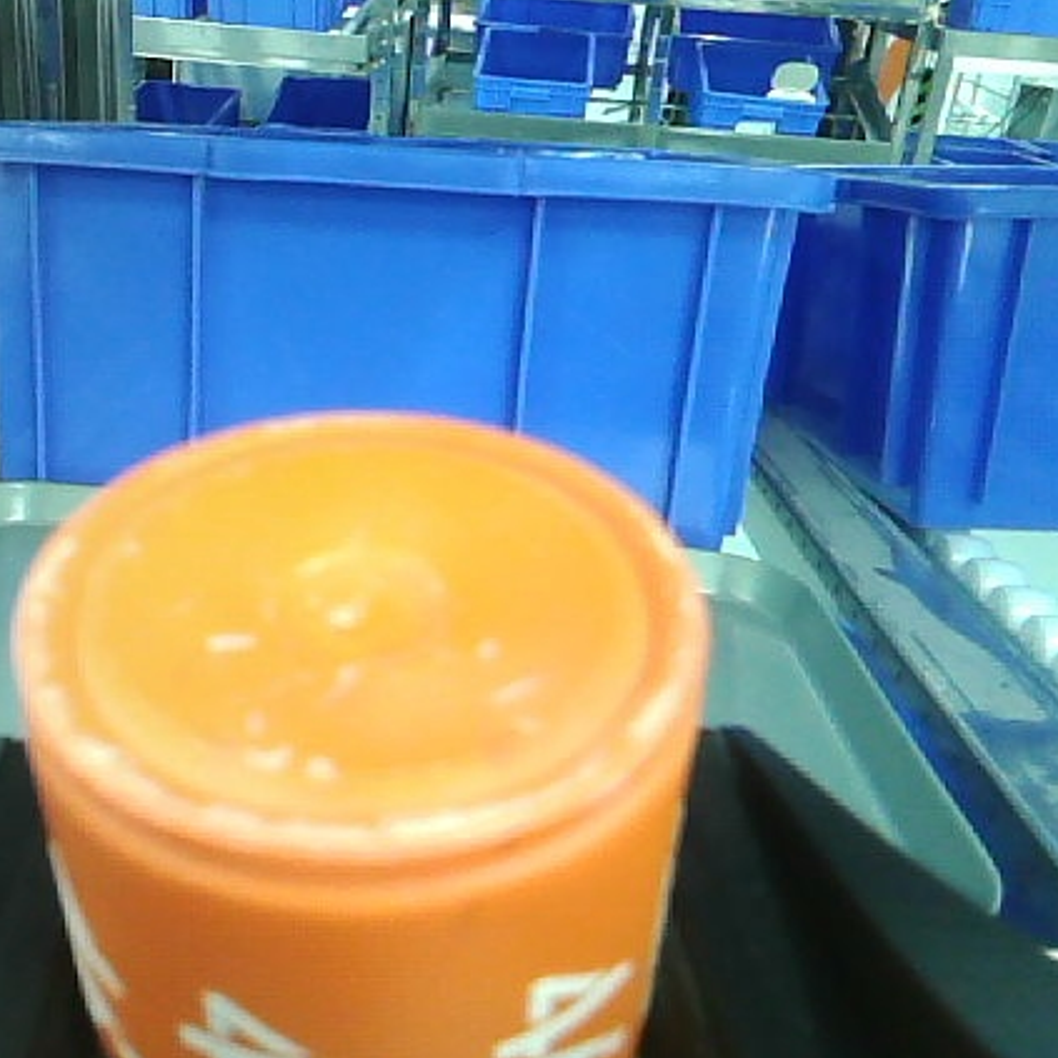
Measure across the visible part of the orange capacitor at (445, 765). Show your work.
Real size ≈ 4.1 cm
Edge pixels: (31, 765), (691, 765)
Size in pixels = 691 - 31 = 660 px
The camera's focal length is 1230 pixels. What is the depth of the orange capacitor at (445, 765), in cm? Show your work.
Depth = focal length × real size / size in pixels = 1230 × 4.1 / 660 = 7.6 cm
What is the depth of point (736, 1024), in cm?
7.5
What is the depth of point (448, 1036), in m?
0.071
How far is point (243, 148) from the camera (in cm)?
49.1
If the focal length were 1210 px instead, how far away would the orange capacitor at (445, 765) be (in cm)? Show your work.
Depth = focal length × real size / size in pixels = 1210 × 4.1 / 660 = 7.5 cm
